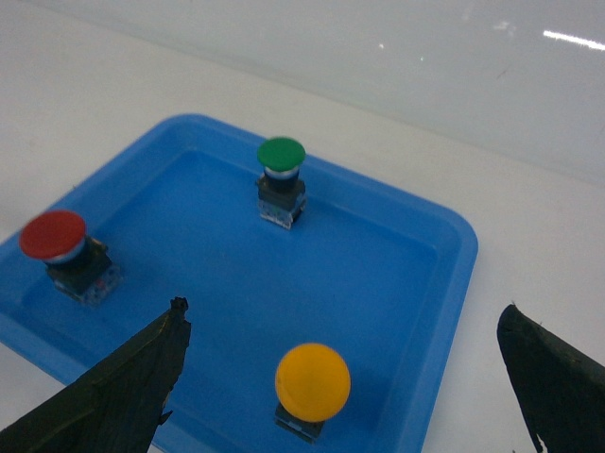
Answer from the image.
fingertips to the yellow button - 10.0 centimeters
